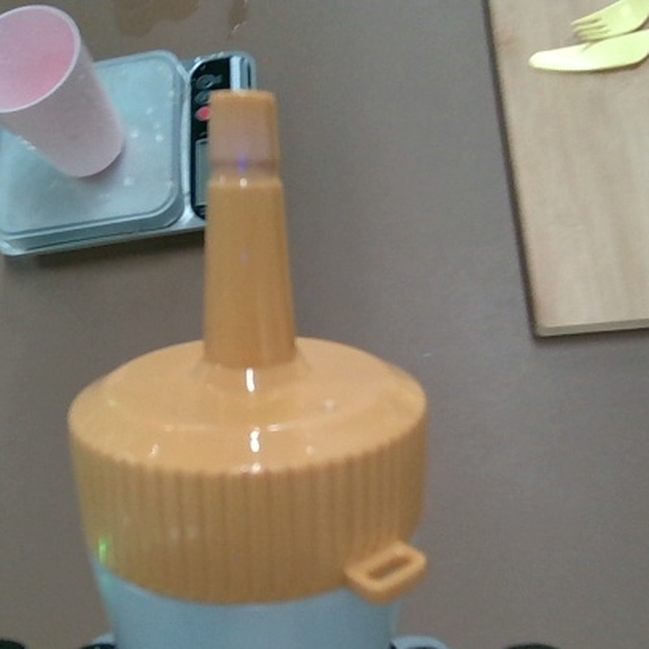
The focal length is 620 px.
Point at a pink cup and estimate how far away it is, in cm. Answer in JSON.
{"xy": [27, 75], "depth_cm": 37.9}
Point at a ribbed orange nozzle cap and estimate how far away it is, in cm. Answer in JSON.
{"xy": [247, 460], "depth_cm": 7.0}
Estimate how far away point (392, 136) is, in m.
0.45
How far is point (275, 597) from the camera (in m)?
0.07
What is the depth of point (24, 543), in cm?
41.2
